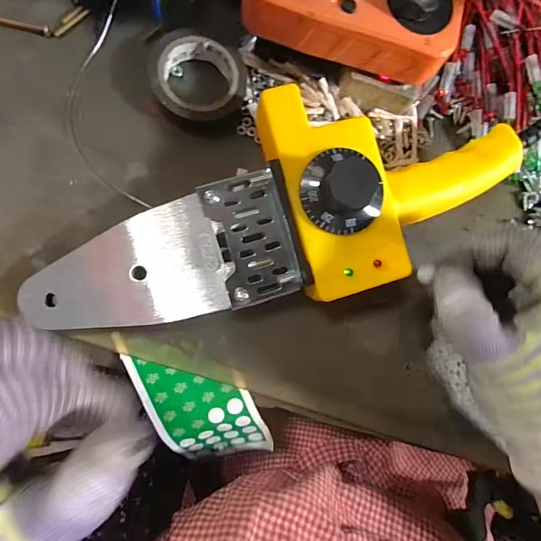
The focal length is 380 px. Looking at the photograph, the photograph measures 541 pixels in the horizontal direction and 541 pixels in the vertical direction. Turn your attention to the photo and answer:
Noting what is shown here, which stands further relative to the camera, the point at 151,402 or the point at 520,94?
the point at 520,94

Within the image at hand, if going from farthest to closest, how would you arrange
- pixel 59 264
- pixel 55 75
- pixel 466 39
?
pixel 466 39, pixel 55 75, pixel 59 264

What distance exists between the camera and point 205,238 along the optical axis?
0.23 meters

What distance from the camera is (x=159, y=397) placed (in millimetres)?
238

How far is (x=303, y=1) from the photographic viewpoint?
0.684ft

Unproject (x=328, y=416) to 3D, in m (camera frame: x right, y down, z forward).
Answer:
(0.039, 0.098, 0.254)

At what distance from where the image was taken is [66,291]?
0.22 metres

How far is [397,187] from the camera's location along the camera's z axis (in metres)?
0.23

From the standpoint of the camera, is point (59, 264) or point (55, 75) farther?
point (55, 75)

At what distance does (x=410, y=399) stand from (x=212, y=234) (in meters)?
0.18

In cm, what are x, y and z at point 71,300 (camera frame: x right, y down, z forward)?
(-11.6, 1.8, 22.1)

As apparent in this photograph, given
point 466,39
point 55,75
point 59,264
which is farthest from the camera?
point 466,39

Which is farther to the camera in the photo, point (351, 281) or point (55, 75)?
point (55, 75)

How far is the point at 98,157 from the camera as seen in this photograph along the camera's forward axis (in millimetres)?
244

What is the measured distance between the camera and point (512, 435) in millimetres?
188

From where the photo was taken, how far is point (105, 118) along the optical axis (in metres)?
0.25

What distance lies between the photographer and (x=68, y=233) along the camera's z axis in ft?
0.77

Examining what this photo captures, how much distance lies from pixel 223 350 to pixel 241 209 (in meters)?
0.09

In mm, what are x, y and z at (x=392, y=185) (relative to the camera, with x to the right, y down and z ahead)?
(73, -51, 228)

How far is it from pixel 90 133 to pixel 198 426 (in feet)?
0.66

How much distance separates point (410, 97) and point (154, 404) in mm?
263

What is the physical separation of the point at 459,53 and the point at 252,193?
0.624 ft
